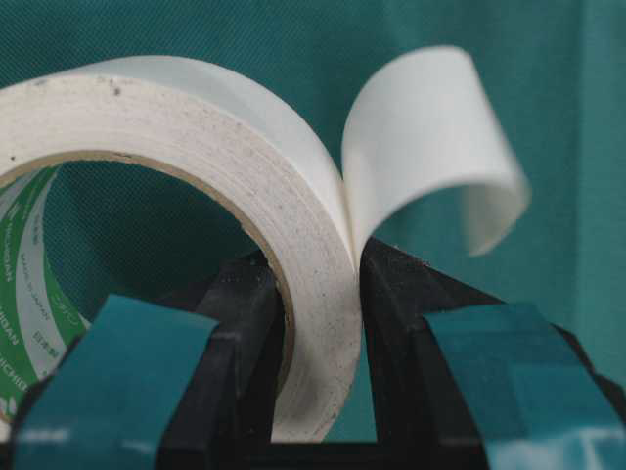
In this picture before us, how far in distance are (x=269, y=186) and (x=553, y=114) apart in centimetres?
15.1

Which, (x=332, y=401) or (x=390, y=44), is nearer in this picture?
(x=332, y=401)

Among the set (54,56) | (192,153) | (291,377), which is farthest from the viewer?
(54,56)

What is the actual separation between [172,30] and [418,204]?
0.359 feet

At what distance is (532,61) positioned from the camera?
0.740 feet

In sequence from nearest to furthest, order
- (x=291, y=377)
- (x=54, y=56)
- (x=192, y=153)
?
(x=192, y=153), (x=291, y=377), (x=54, y=56)

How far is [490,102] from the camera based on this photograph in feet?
0.748

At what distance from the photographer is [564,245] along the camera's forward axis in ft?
0.769

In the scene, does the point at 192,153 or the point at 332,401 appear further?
the point at 332,401

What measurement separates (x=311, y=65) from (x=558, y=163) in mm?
98

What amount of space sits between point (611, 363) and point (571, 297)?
32mm

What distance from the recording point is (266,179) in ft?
0.386

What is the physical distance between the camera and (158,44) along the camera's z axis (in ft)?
0.727

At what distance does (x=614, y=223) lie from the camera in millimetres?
233

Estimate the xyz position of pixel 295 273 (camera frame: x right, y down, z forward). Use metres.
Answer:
(-0.001, 0.009, 0.126)

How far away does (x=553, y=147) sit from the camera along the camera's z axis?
0.230 m

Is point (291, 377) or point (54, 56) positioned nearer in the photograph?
point (291, 377)

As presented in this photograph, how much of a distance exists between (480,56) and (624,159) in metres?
0.066

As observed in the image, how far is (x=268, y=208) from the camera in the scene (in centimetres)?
12.0

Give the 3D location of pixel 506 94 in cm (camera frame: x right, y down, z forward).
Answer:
(7.5, -5.0, 22.7)

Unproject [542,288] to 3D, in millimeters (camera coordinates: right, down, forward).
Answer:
(92, 22, 237)

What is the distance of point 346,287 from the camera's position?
12.8 cm

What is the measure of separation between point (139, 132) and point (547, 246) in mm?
174
